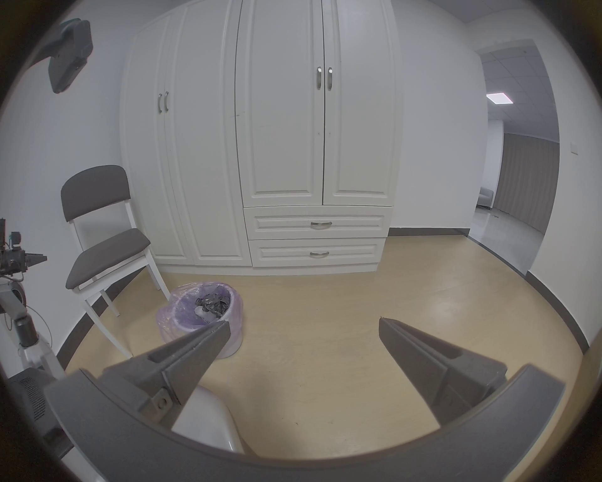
[request] Tell me the distance from the viewpoint to the point at (430, 150). In centimeters, please.
[reply] ~111.8 centimetres
[request] If I'm looking through this camera, how far away is the point at (334, 168), in centimeters?
[reply] ~72.1 centimetres
[request] For the point at (420, 203) and the point at (360, 174), how much farther from the camera is the first, in centimeters?
[reply] ~62.8 centimetres
